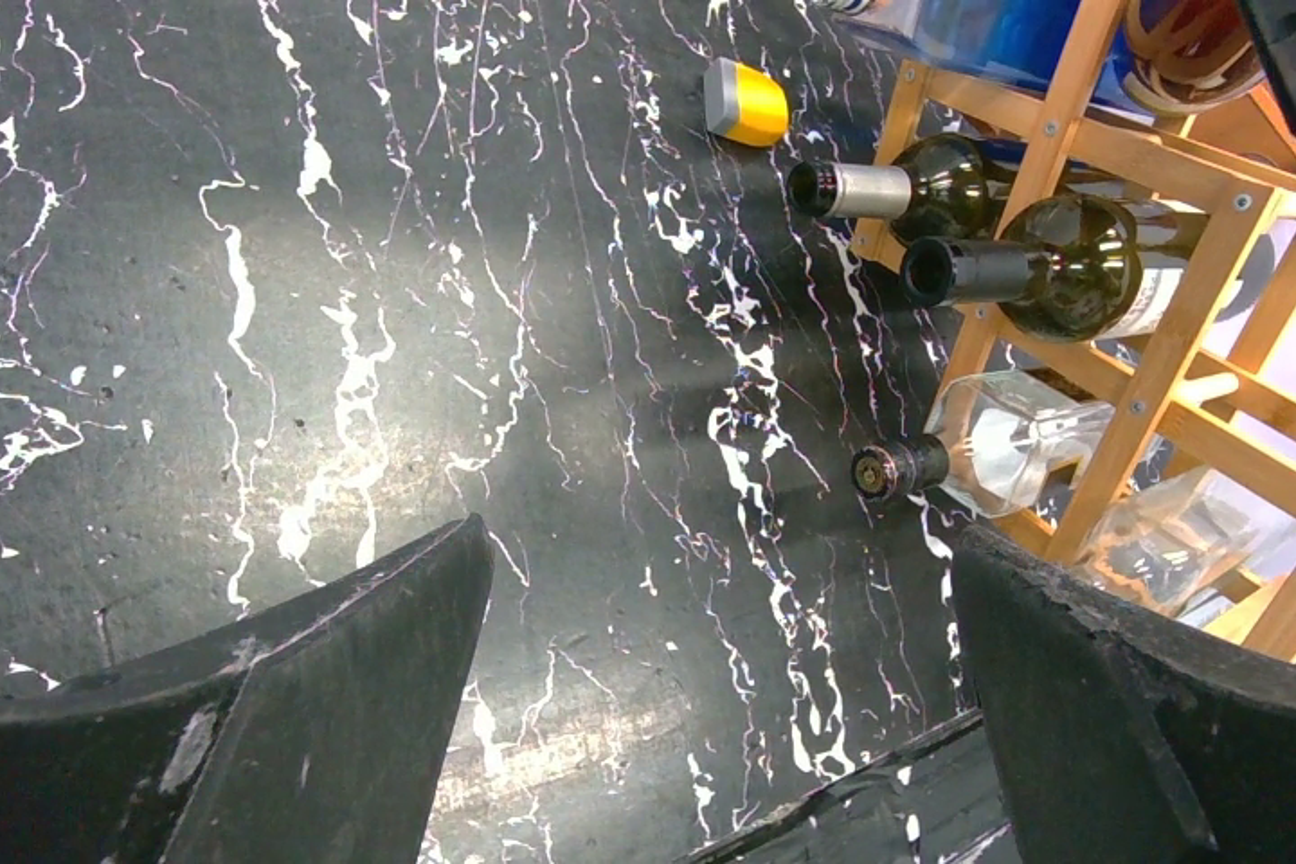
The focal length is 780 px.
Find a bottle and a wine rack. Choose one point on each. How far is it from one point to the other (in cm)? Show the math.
Bottle: pixel (1082, 265), depth ≈ 36.4 cm
Wine rack: pixel (1178, 395), depth ≈ 38.6 cm
Gap across the image ≈ 8.3 cm
Depth gap = 38.6 - 36.4 = 2.2 cm
Total distance = √(gap across the image² + depth gap²) = √(8.3² + 2.2²) = 8.6 cm
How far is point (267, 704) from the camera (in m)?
0.078
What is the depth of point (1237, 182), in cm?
34.3
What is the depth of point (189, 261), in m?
0.308
